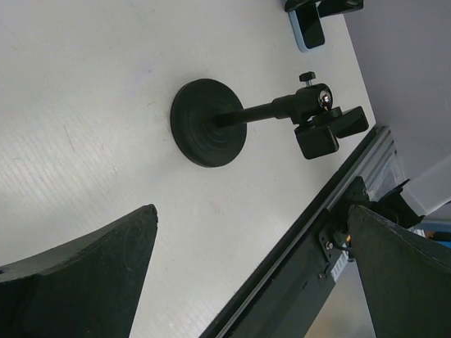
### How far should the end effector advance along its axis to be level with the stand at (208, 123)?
about 22 cm

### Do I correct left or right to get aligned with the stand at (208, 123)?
left

